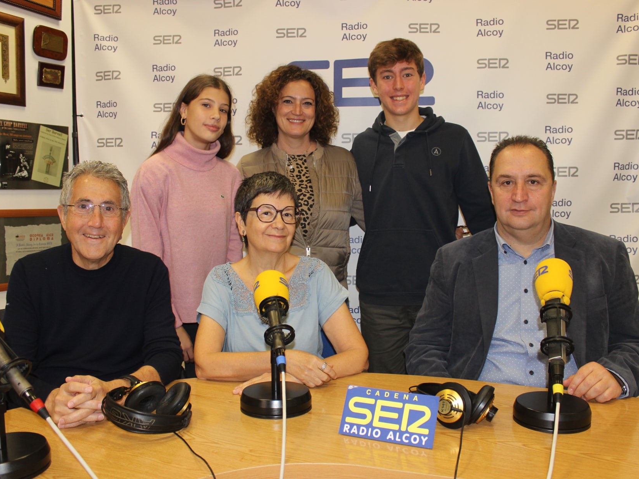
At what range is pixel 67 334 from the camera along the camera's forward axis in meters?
2.13

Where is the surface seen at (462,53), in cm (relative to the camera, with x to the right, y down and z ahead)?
(100, -129, 368)

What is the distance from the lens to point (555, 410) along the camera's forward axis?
1398mm

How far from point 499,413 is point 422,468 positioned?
1.37ft

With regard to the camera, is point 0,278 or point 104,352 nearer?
point 104,352

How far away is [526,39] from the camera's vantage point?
11.8ft

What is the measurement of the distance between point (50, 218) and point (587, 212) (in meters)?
3.81

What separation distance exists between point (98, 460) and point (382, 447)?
75cm

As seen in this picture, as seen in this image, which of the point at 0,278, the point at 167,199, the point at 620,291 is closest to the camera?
the point at 620,291

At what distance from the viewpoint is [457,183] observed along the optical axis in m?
3.18

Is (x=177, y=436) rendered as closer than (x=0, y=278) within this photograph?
Yes

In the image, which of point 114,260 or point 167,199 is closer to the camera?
point 114,260

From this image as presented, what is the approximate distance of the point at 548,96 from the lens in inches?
142

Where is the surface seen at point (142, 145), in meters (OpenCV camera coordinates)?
(-1.36, -0.73, 4.14)

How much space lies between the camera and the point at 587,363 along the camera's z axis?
6.65ft

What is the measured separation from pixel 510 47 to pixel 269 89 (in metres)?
1.72

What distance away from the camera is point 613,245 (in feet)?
7.05

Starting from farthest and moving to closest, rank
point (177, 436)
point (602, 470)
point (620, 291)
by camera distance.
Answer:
point (620, 291)
point (177, 436)
point (602, 470)

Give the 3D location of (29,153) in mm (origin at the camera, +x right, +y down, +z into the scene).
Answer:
(-2052, -611, 3808)

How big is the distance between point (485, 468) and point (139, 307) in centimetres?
151

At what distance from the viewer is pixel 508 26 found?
3.60 meters

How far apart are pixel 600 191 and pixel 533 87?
0.84 meters

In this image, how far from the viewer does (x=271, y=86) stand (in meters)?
3.15
